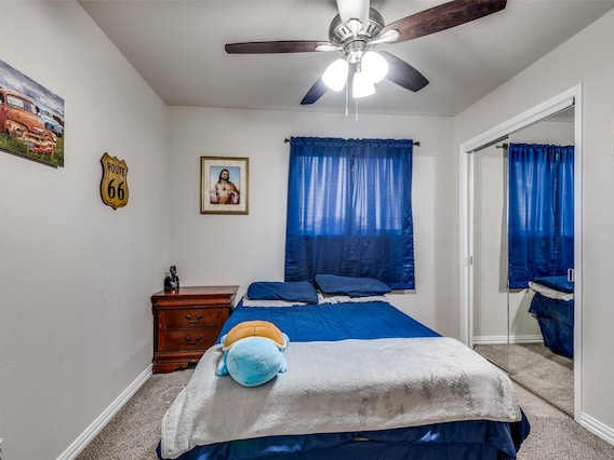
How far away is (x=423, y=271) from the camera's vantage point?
11.8 feet

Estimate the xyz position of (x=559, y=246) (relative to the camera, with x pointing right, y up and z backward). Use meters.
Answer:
(1.91, -0.13, -2.35)

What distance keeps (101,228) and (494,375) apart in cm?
244

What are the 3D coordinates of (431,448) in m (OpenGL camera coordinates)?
(0.59, -1.02, -1.48)

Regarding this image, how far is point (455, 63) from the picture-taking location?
244 centimetres

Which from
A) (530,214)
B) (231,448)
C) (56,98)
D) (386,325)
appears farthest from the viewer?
(530,214)

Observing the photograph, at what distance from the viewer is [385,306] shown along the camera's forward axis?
2.80 metres

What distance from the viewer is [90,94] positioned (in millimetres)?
2025

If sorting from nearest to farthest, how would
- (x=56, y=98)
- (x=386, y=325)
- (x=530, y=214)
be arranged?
(x=56, y=98) < (x=386, y=325) < (x=530, y=214)

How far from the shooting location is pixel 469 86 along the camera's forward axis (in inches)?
112

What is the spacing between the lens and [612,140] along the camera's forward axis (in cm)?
184

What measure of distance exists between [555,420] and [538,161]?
1.92 meters

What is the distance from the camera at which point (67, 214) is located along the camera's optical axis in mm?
1793

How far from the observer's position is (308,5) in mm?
1827

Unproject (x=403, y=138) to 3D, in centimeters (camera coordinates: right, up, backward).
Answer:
(110, 103, -358)

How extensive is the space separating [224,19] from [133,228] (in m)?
1.67

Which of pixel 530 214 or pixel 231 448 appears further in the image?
pixel 530 214

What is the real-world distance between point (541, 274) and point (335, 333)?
187 cm

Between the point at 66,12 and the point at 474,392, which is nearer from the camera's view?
the point at 474,392

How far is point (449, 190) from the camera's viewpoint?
11.9 ft

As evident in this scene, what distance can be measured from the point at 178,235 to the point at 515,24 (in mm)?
3297

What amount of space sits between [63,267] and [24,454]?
853 millimetres

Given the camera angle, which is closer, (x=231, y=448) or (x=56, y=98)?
(x=231, y=448)
